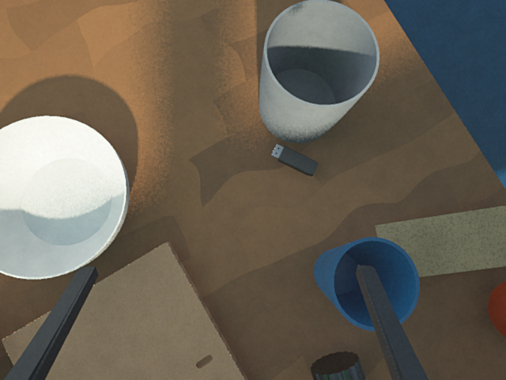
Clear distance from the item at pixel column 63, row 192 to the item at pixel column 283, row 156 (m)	0.15
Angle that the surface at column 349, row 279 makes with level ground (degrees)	0
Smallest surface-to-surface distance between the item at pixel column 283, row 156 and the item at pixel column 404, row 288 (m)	0.08
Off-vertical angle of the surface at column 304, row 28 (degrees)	1
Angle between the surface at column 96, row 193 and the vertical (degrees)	90
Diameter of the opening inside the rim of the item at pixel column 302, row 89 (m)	0.09
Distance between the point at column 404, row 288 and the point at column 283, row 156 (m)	0.17
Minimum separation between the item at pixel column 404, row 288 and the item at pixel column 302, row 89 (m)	0.11
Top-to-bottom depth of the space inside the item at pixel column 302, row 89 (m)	0.11
